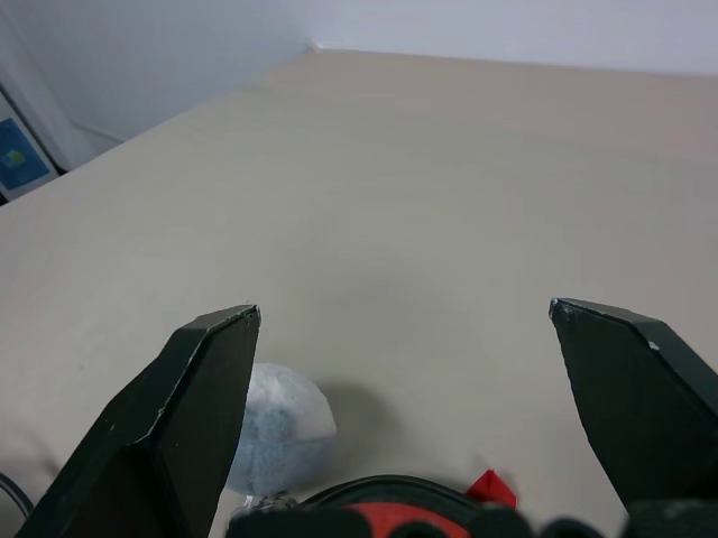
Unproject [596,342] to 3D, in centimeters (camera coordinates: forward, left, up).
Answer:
(8.5, -4.7, -1.4)

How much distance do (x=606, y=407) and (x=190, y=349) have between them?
7.5 centimetres

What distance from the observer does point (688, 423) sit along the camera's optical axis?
6.2 cm

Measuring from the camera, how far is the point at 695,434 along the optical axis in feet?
0.201

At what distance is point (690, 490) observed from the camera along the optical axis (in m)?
0.062

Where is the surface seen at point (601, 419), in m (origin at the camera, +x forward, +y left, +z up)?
(0.082, -0.046, -0.028)

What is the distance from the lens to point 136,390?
2.54 inches

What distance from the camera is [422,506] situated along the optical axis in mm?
197

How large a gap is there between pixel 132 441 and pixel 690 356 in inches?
3.30

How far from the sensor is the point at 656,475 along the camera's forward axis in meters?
0.068

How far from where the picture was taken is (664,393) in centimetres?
6.7

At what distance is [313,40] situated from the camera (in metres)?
0.860

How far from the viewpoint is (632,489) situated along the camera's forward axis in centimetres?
7.3

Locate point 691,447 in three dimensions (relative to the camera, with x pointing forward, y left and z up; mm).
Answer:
(62, -48, -25)

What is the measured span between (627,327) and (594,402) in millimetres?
18
